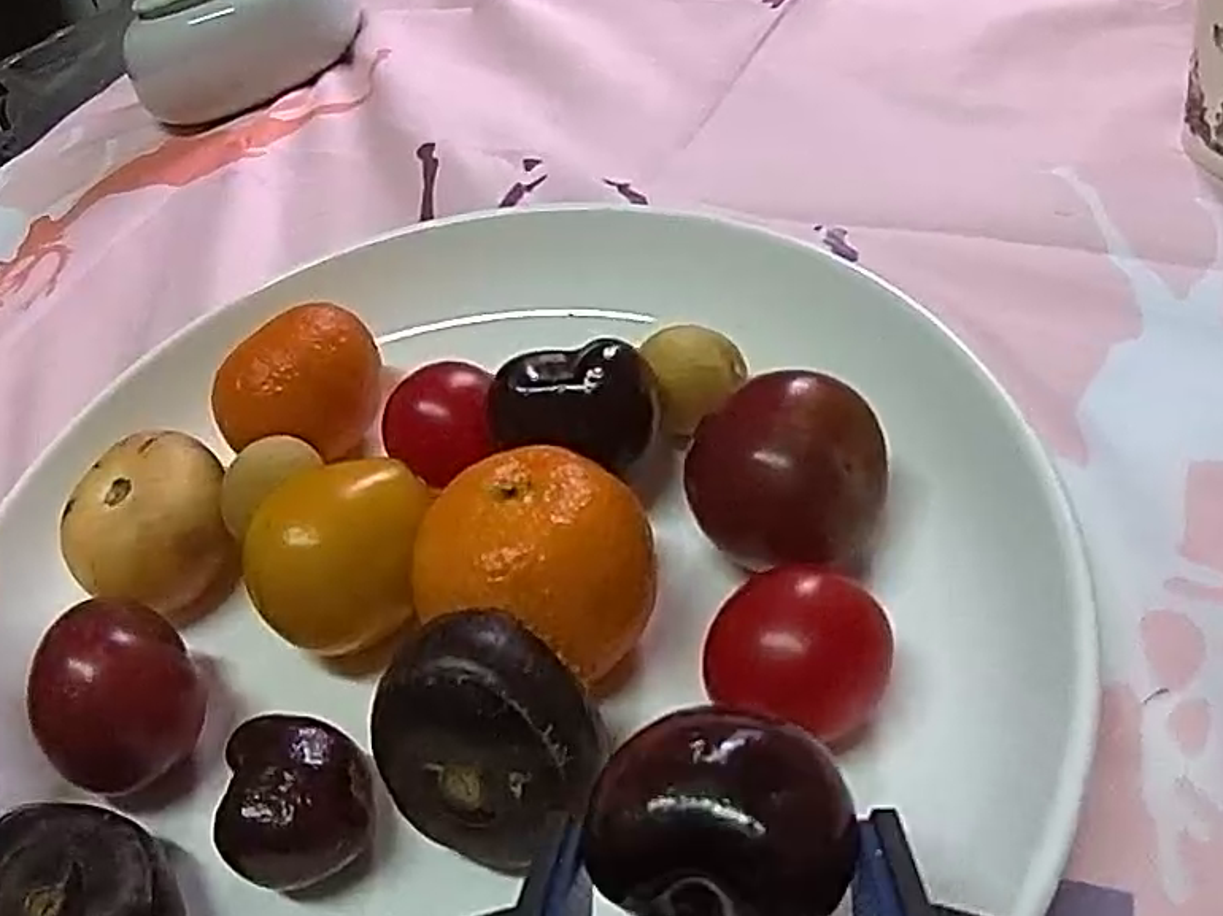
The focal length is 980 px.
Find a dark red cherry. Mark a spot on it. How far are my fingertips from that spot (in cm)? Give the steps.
Where the fingertips would meet: pixel (736, 863), depth ≈ 12.9 cm
Dark red cherry: pixel (718, 824), depth ≈ 10.8 cm
Ahead = object depth - fingertip depth = 10.8 - 12.9 = -2.1 cm
Right of the fingertips ≈ -0.2 cm
Down from the fingertips ≈ -1.1 cm
Straight-line distance = √(ahead² + right² + down²) = √((-2.1)² + (-0.2)² + (-1.1)²) = 2.4 cm
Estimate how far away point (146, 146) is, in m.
0.43
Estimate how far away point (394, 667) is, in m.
0.15
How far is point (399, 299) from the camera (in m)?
0.25
